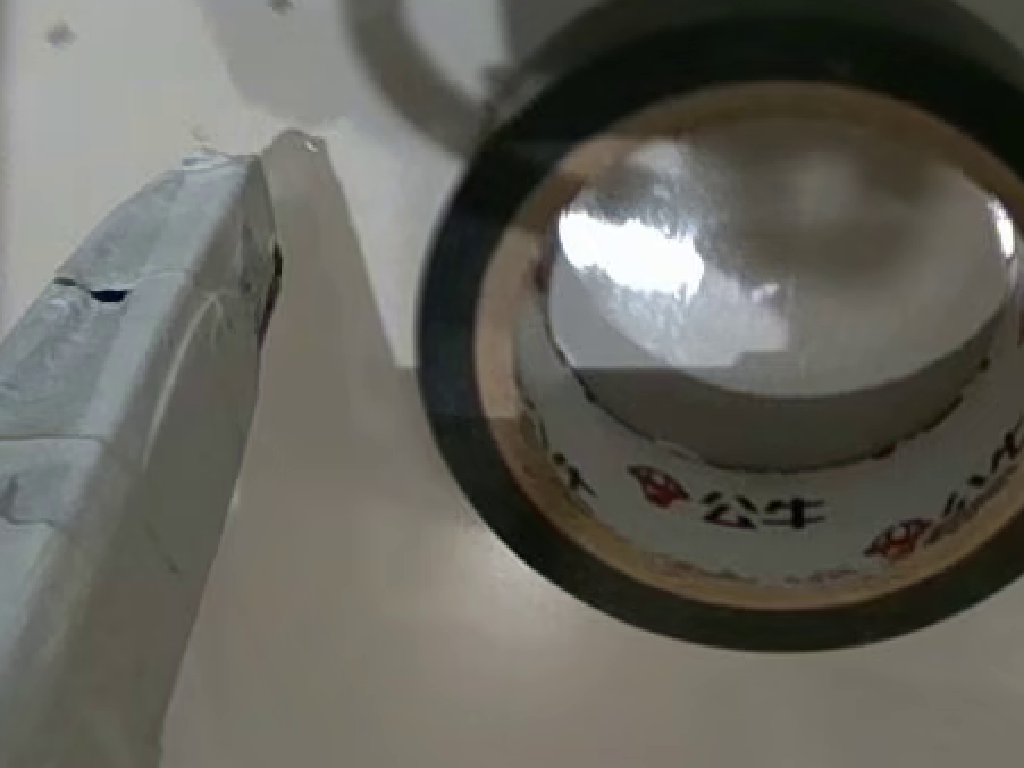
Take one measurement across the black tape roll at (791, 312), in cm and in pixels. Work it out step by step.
Real span ≈ 6.5 cm
Endpoints: (635, 626), (947, 2)
Span in pixels = sqrt((947 - 635)^2 + (626 - 2)^2) = 698 px
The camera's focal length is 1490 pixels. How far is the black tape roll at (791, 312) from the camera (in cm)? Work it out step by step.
Depth = focal length * real span / span in pixels = 1490 * 6.5 / 698 = 13.9 cm
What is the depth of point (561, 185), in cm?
12.8
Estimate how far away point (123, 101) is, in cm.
14.2
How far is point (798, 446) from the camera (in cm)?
15.3
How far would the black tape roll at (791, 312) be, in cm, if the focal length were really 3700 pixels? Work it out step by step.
Depth = focal length * real span / span in pixels = 3700 * 6.5 / 698 = 34.5 cm
